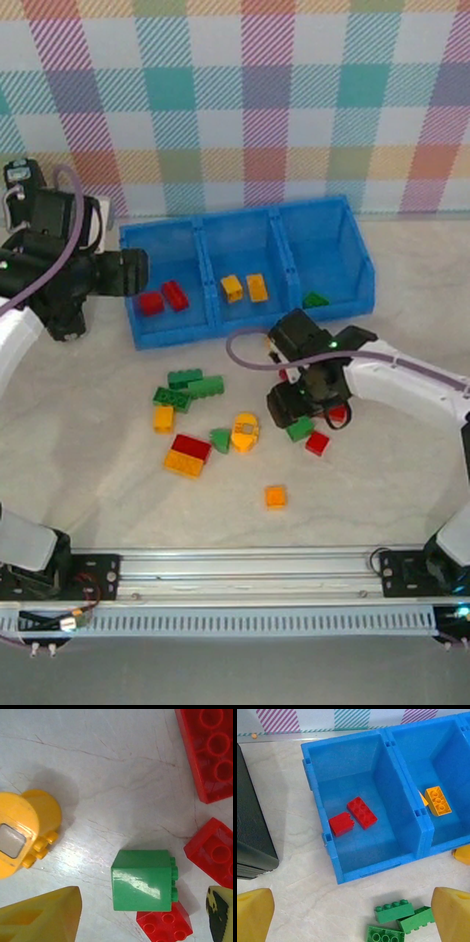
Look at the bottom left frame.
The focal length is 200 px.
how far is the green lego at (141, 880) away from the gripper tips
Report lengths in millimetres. Distance is 32 mm.
